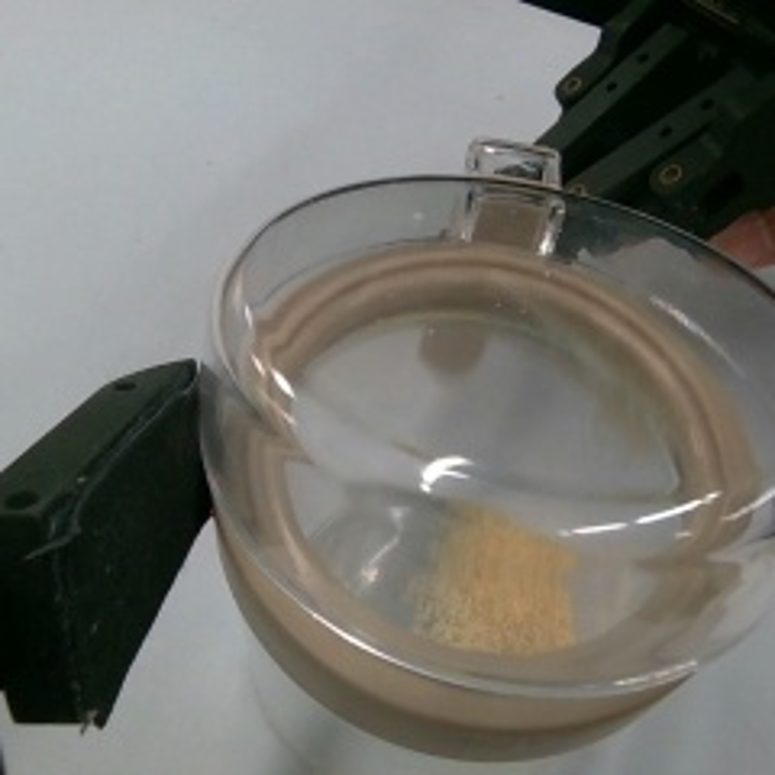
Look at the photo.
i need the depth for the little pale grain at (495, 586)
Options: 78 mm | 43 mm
78 mm
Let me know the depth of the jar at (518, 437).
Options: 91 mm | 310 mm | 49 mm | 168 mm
91 mm
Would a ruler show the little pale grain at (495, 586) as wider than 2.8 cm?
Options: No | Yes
No
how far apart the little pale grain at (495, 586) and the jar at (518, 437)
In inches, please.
0.8 in
